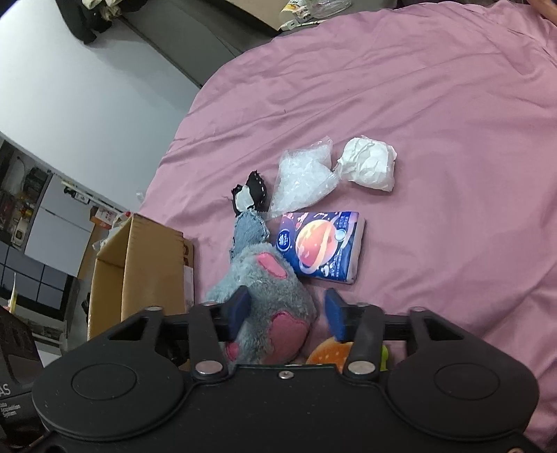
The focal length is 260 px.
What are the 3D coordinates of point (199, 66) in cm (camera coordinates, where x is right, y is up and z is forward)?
(-52.3, 99.1, 128.0)

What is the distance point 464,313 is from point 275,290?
12.1cm

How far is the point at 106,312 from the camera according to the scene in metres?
0.307

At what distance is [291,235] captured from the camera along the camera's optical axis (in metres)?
0.212

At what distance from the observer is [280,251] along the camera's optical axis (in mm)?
214

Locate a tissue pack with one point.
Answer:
(322, 244)

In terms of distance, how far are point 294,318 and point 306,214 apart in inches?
3.40

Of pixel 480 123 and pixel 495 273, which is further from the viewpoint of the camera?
pixel 480 123

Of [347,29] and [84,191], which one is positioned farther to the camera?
[84,191]

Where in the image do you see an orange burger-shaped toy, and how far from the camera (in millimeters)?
(331,352), 147 millimeters

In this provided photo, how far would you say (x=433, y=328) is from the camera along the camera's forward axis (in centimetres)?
7.6

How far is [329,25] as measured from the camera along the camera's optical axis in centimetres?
37.3

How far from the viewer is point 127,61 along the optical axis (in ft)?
3.449

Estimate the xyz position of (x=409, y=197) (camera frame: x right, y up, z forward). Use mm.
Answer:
(96, 26, 186)

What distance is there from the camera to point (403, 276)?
0.164 meters

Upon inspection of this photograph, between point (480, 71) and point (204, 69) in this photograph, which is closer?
point (480, 71)

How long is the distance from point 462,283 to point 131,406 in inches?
6.99

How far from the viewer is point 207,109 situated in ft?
1.607

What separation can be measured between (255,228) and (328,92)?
0.204 meters
